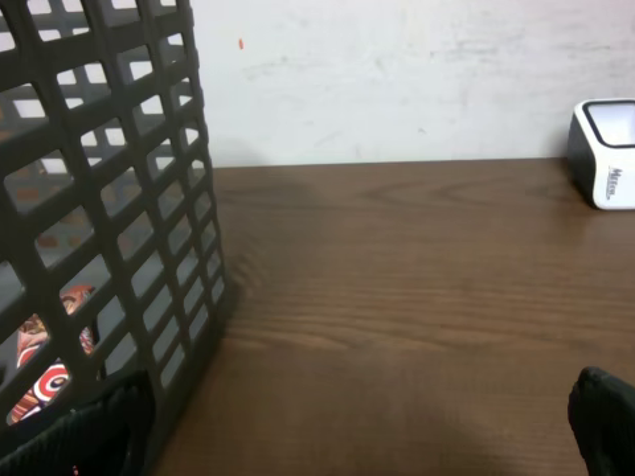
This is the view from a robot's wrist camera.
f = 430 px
Comparing the point at (40,70) and the basket wall seen at (78,198), the more distant object is the basket wall seen at (78,198).
Comparing the scanner seen at (627,156) and the point at (590,402), the more distant object is the scanner seen at (627,156).
Comparing the point at (408,436) and the point at (459,110), the more distant object is the point at (459,110).
Comparing the point at (283,452) and the point at (23,216), the more distant object is the point at (283,452).
The basket wall seen at (78,198) and the scanner seen at (627,156) sit about 18.3 inches from each other.
The point at (23,216) and the point at (459,110) are 20.2 inches apart.
Seen from the camera, the point at (109,399) lies at a depth of 3.5 inches.
